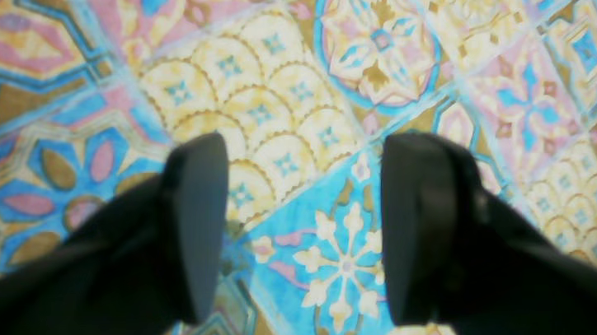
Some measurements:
range to pixel (420, 94)	26.1 centimetres.
range to pixel (55, 203)	17.8 centimetres.
range to pixel (272, 184)	21.5 centimetres.
range to pixel (29, 124)	18.0 centimetres.
